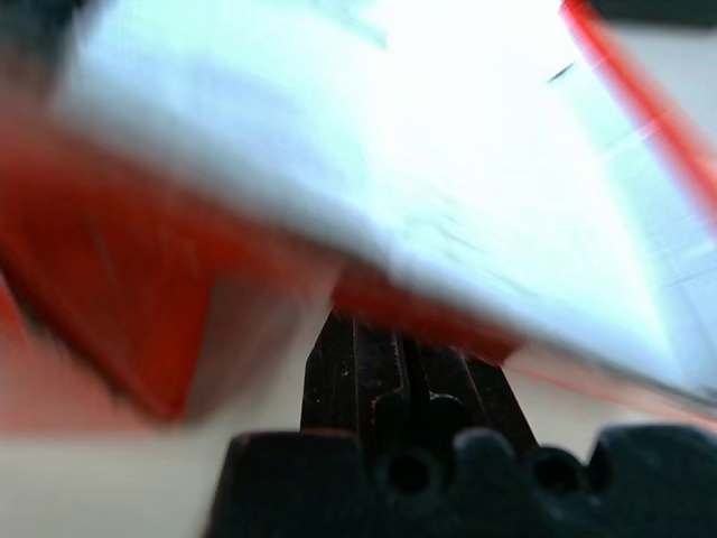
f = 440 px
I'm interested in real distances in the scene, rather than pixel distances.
dist the point at 139,129 to the point at 146,179? Roughly is fine.

roughly 16mm

Is it the point at 119,157 or the point at 461,399 that's closer to the camera?

the point at 461,399

Distance, the point at 223,186 to the point at 499,402? Roughly is fine.

roughly 85mm

how about the point at 212,221, is it farther than 190mm from the camera
(Y/N)

N

Quick one: depth of the point at 146,179? Roughly is fine.

roughly 110mm

Check if the point at 499,402 is closer to camera than the point at 223,186. (Y/N)

Y

